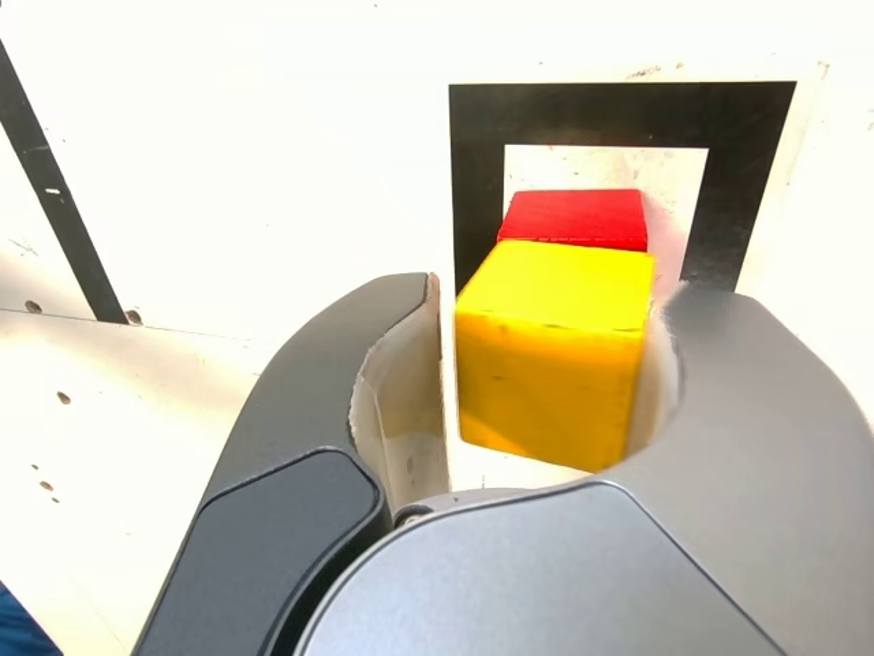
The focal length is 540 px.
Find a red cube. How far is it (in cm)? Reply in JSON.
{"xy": [574, 220], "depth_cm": 15.4}
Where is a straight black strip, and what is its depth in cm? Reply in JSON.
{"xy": [47, 190], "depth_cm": 23.3}
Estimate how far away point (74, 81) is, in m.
0.200
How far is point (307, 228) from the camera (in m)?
0.210
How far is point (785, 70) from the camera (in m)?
0.144
